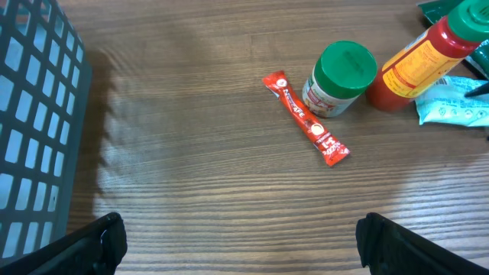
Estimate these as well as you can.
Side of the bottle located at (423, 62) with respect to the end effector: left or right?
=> The bottle located at (423, 62)? right.
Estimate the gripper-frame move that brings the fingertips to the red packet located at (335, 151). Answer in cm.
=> It's 11.8 cm right, 8.6 cm down and 21.2 cm forward in the gripper's frame.
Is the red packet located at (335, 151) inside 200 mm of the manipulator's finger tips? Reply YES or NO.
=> NO
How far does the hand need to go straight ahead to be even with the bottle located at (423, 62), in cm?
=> The bottle located at (423, 62) is 20.4 cm ahead.
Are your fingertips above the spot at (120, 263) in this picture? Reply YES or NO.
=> YES.
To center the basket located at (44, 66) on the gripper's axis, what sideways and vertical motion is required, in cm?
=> The sideways and vertical offset from the gripper's axis to the basket located at (44, 66) is 19.7 cm left and 3.0 cm up.
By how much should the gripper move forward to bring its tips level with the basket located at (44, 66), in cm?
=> Close to 17.7 cm.
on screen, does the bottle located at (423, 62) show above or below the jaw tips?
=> The bottle located at (423, 62) appears above the jaw tips in the picture.
